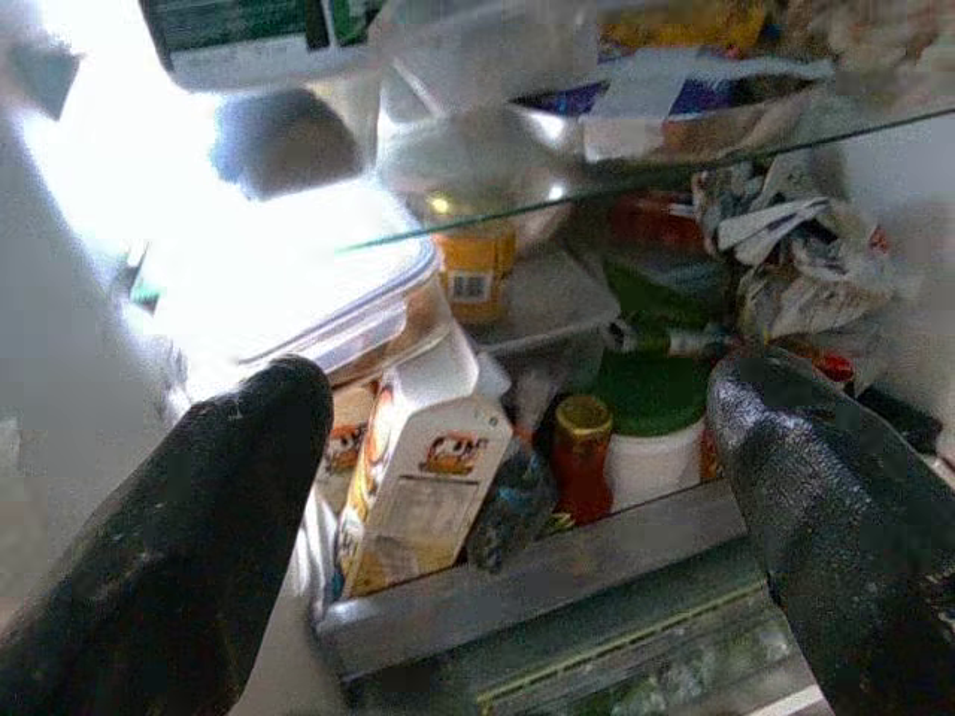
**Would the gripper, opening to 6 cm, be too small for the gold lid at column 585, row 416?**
no

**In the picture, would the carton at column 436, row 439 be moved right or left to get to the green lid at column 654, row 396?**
right

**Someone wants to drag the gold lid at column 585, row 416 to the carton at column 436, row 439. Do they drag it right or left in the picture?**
left

